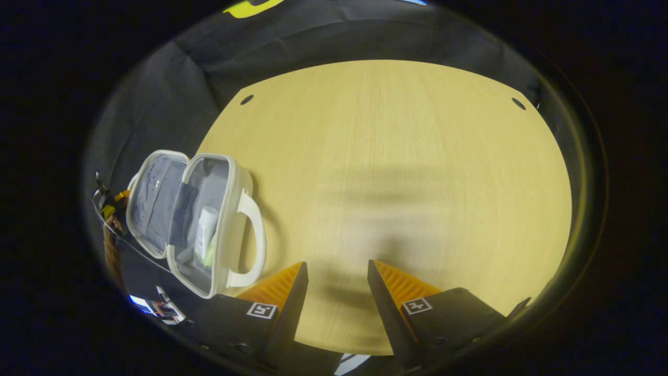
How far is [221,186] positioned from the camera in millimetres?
287

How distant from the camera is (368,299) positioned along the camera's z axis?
162 mm

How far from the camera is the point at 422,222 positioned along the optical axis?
0.177m

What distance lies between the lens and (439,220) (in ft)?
0.561

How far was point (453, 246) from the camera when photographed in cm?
15.4

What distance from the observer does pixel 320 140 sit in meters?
0.257

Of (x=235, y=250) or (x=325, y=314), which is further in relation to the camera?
(x=235, y=250)

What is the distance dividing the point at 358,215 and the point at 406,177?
8.2cm

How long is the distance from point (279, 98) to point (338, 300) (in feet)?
1.567

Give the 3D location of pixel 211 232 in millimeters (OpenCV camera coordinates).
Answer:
(-234, 86, 247)

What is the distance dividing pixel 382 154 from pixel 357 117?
0.315 ft

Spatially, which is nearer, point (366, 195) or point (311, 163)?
point (366, 195)

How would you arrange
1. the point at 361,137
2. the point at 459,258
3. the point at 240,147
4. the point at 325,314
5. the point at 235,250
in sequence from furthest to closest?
the point at 240,147, the point at 361,137, the point at 235,250, the point at 325,314, the point at 459,258

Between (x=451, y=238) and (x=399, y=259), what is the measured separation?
71 mm

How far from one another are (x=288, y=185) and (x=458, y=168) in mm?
248

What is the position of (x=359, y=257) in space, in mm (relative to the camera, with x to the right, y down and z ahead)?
(30, 88, 184)

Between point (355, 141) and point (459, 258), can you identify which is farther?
point (355, 141)

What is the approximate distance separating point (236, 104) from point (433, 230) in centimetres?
65.3

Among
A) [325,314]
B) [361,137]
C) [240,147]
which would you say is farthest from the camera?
[240,147]

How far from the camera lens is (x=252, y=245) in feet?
0.743

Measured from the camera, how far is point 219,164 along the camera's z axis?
277 mm

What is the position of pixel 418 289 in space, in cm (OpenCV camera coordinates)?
(5.6, 7.4, 8.3)

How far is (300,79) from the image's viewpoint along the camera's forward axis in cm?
35.8
